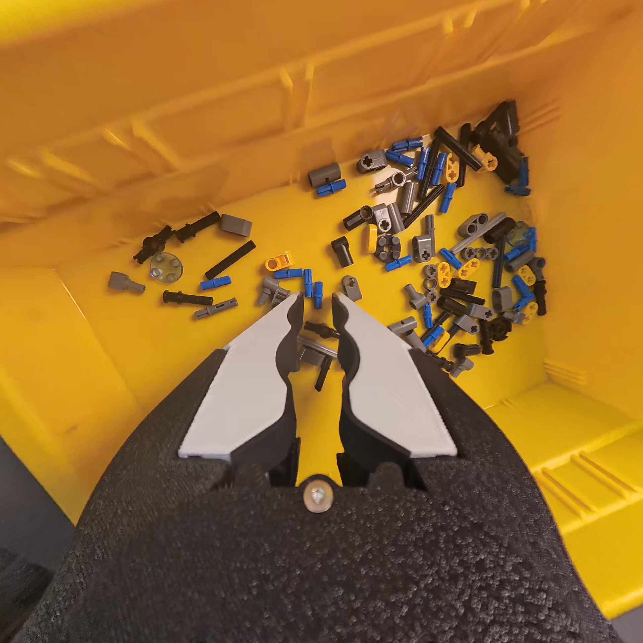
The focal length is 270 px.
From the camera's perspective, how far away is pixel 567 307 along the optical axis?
0.166 metres

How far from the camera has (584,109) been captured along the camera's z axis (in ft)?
0.397

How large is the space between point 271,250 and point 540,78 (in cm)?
15.3

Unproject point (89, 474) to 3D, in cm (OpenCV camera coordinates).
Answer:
(-10.2, 6.7, 11.9)

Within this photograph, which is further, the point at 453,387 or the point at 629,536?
the point at 629,536

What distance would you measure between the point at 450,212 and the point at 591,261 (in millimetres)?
77

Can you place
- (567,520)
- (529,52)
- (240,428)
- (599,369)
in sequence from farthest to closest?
(599,369) → (567,520) → (529,52) → (240,428)

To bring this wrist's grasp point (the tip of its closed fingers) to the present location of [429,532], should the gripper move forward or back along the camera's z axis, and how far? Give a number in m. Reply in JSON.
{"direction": "back", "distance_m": 0.106}

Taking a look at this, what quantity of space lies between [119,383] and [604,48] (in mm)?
270

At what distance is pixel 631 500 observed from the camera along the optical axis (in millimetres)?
124

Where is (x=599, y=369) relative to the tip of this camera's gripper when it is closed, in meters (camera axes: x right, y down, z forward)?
(0.167, 0.043, 0.009)

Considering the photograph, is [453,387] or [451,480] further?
[453,387]

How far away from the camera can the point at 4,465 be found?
0.157 metres

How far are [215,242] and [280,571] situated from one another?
0.449 feet

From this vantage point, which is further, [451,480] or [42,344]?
[42,344]

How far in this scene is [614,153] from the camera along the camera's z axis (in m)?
0.118

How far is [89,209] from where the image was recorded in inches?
3.69

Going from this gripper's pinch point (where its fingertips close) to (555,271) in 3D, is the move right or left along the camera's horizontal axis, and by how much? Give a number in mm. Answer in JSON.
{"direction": "right", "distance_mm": 142}

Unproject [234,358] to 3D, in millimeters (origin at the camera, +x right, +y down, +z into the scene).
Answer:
(-29, 12, 90)

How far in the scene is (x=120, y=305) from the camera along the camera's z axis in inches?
5.60

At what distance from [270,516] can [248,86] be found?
0.095 meters

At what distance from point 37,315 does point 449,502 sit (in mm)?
172

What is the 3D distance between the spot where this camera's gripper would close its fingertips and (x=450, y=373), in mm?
103

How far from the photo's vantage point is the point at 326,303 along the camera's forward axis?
157 mm

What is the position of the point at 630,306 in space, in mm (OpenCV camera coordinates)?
(156, -8, 136)

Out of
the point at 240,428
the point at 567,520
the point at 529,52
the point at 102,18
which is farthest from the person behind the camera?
the point at 567,520

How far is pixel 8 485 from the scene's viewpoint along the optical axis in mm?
160
